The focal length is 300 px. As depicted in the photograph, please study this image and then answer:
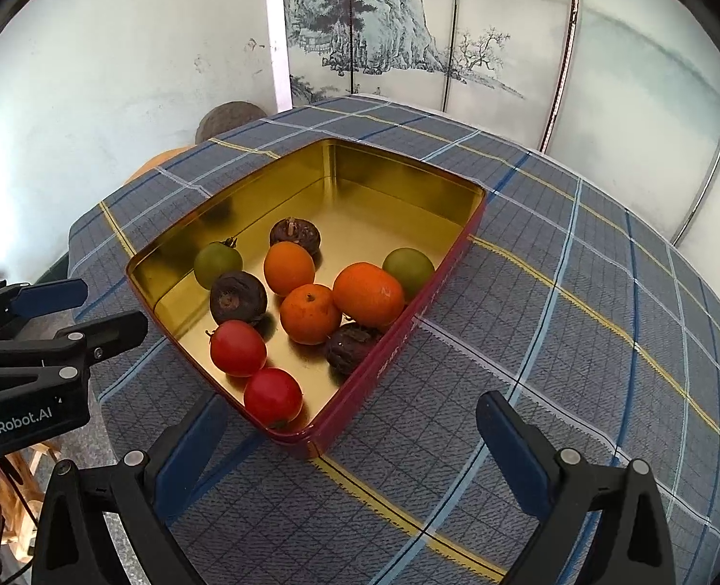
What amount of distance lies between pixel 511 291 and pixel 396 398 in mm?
132

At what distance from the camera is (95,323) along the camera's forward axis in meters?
0.089

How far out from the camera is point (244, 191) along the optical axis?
23.4 centimetres

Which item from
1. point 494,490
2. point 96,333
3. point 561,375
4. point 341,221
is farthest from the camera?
point 341,221

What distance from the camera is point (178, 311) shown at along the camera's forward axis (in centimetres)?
19.8

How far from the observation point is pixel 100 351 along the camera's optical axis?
0.087 m

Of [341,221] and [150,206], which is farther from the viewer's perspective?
[150,206]

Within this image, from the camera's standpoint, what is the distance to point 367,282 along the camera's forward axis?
15.8 cm

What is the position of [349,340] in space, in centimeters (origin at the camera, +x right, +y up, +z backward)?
(-0.6, -2.6, -16.0)

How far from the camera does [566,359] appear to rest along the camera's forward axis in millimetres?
179

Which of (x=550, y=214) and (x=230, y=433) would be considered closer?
(x=230, y=433)

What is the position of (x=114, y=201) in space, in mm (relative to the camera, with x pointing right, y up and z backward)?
(-372, 147, -324)

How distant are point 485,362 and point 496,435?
0.106 meters

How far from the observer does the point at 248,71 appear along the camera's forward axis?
1.267 meters

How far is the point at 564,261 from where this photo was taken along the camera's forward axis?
9.72 inches

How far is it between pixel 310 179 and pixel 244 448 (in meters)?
0.260

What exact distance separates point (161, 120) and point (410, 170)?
1548 millimetres

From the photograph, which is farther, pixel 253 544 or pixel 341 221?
pixel 341 221

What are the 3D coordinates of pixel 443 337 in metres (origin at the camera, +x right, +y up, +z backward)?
(0.056, -0.030, -0.191)

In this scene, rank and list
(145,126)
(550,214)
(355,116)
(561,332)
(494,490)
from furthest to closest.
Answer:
(145,126)
(355,116)
(550,214)
(561,332)
(494,490)

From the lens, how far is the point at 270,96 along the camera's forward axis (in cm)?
147.1

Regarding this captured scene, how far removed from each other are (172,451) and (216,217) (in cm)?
20.5

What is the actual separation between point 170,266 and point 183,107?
154.1 cm
